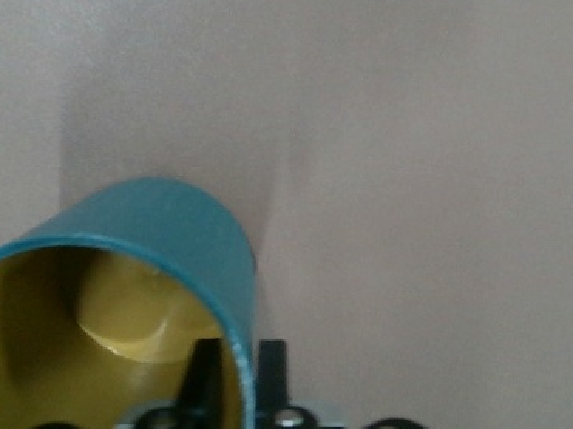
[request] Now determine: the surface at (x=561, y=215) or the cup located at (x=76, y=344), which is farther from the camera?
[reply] The surface at (x=561, y=215).
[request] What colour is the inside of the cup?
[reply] The inside of the cup is yellow.
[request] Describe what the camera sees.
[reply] A cup, blue on the outside and yellow on the inside, lies on its side on a plain, light greyish surface at the lower left. The black gripper fingers at the bottom edge are on either side of the cup's wall, near its rim. The rest of the surface in view is empty apart from soft shadows.
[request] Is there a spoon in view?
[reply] No, there is no spoon in view.
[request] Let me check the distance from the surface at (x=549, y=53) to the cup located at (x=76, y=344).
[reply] 0.204m.
